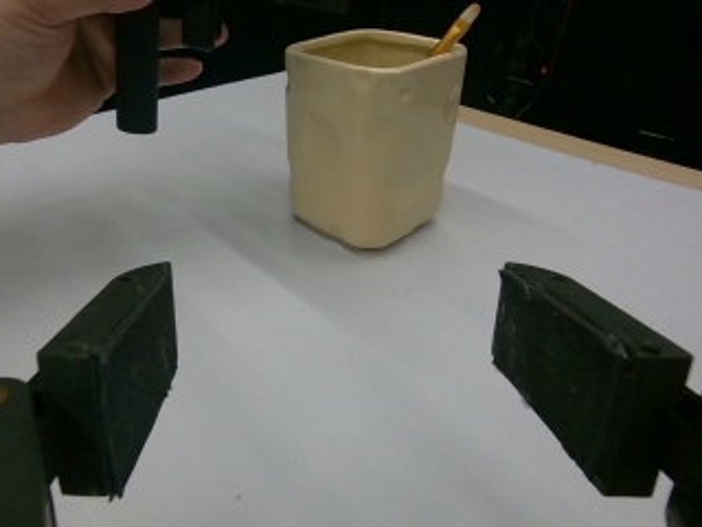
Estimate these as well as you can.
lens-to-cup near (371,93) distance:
23.0 cm
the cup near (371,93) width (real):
9.7 cm
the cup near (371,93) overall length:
13.6 cm
